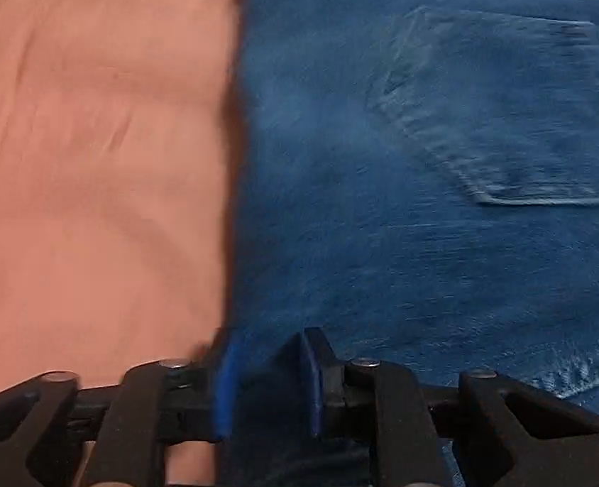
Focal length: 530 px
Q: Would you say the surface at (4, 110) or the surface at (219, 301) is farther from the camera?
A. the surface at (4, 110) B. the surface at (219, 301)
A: A. the surface at (4, 110)
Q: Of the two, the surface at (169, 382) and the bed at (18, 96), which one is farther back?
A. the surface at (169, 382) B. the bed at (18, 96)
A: B. the bed at (18, 96)
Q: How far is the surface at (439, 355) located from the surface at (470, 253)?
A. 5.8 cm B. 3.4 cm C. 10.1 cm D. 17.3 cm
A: B. 3.4 cm
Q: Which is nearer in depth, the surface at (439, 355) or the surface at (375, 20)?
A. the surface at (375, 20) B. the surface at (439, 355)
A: B. the surface at (439, 355)
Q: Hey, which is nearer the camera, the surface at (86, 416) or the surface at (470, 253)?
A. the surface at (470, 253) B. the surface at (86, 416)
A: B. the surface at (86, 416)
